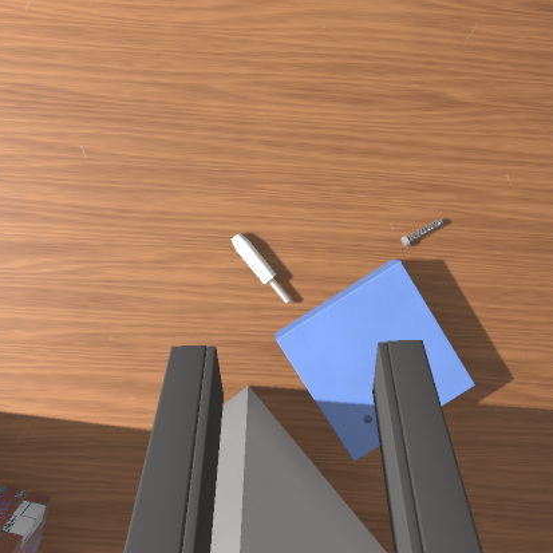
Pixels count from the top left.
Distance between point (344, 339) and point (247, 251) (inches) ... 3.1
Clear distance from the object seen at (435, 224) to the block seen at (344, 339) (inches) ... 0.4
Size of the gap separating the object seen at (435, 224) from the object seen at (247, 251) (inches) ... 3.0
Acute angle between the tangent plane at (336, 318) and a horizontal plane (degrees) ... 0
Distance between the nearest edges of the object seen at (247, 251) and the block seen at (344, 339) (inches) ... 0.5
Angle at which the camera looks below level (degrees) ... 84
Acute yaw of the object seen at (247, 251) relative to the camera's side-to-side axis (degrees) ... 51
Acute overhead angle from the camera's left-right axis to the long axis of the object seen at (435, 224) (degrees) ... 29
